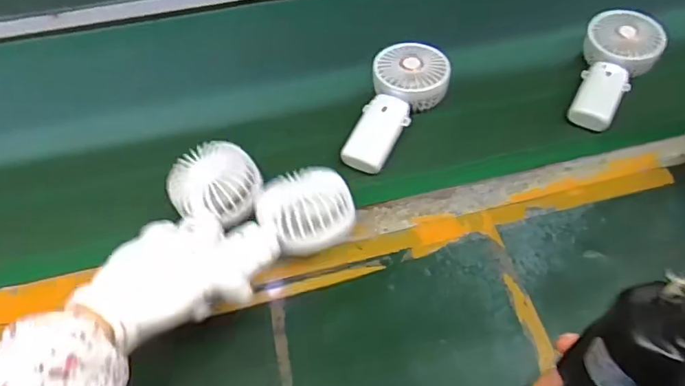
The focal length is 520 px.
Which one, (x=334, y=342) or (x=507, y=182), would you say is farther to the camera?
(x=507, y=182)

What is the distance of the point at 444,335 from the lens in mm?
449

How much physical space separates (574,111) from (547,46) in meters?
0.14

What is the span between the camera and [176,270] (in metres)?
0.41

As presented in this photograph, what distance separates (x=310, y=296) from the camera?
1.549 ft

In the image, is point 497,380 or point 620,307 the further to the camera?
point 497,380

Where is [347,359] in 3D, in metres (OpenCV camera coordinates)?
(0.005, 0.142, 0.442)

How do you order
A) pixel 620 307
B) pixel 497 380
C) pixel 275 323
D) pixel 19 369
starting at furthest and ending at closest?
pixel 275 323
pixel 497 380
pixel 19 369
pixel 620 307

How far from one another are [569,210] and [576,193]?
23 millimetres

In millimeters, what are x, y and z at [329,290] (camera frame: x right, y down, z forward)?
(-12, 90, 478)

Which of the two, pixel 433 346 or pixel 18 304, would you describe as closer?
pixel 433 346

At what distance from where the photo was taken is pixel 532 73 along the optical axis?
2.033ft

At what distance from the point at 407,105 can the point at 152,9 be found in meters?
0.43

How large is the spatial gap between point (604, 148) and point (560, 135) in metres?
0.05

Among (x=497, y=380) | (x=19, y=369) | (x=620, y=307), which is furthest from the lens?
(x=497, y=380)

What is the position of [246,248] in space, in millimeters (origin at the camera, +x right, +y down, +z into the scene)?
(-80, 47, 443)

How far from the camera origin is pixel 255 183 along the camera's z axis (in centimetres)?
53.7

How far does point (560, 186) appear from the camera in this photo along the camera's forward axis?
1.735ft

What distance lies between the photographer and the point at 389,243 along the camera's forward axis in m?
0.50

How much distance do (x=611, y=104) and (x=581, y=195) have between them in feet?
0.43

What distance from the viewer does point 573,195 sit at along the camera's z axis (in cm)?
51.9

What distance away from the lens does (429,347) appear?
0.45 metres

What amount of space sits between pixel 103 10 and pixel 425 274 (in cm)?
61.6
